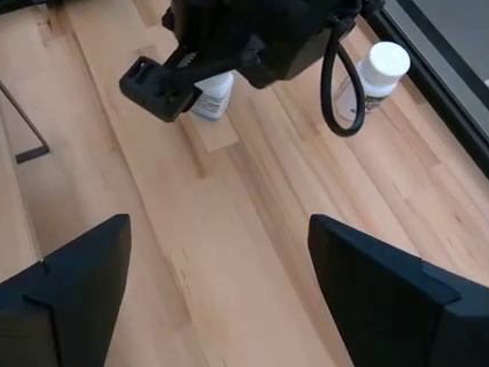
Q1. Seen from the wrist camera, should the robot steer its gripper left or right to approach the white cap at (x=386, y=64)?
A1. Right

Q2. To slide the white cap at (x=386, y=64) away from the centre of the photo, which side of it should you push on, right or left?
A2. Left

